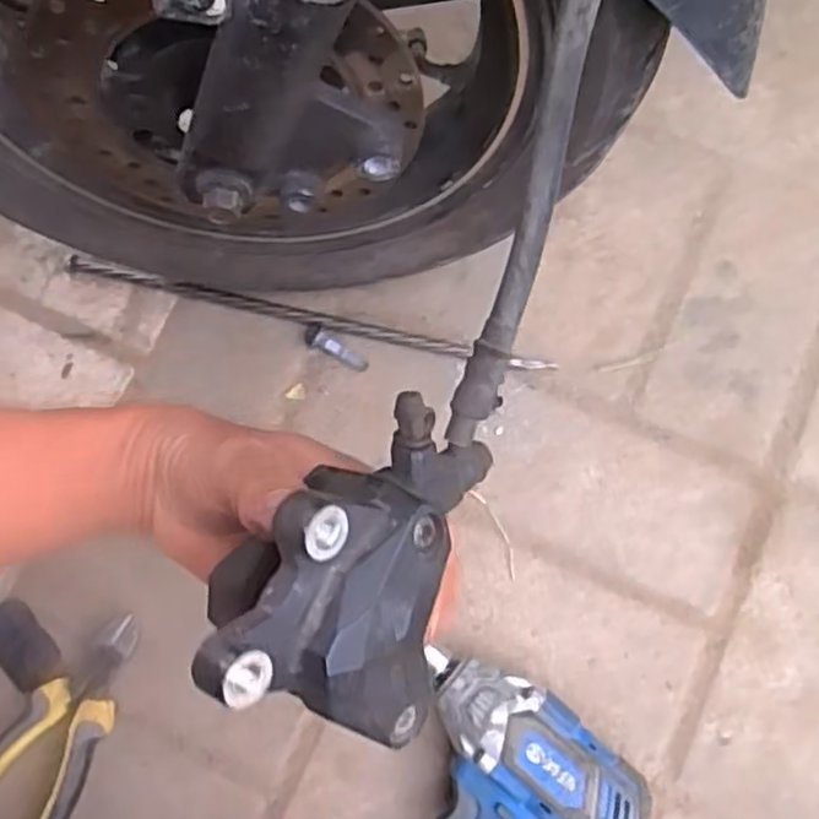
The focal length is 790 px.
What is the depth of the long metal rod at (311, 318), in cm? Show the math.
Opposite edges: (68, 264), (547, 369)
Actual size ~ 32.7 cm
Size in pixels = sqrt((547 - 68)**2 + (369 - 264)**2) = 490 px
Depth = focal length * actual size / size in pixels = 790 * 32.7 / 490 = 52.7 cm
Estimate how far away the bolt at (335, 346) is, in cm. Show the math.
Opposite edges: (304, 330), (366, 370)
Actual size ~ 4.8 cm
Size in pixels = sqrt((366 - 304)**2 + (370 - 330)**2) = 74 px
Depth = focal length * actual size / size in pixels = 790 * 4.8 / 74 = 51.2 cm
